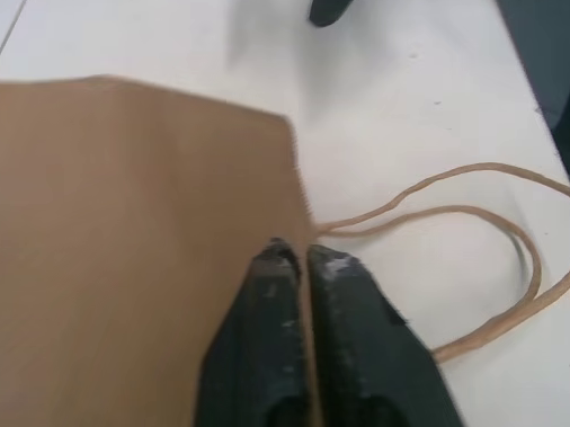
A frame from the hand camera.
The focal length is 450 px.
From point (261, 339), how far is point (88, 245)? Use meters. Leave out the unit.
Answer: 0.056
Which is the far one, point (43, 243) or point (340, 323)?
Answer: point (43, 243)
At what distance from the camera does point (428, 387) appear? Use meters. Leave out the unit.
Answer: 0.061
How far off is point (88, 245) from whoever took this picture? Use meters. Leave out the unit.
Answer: 0.100
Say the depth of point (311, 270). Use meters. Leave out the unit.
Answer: 0.077
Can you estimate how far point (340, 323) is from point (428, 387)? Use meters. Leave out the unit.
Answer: 0.016
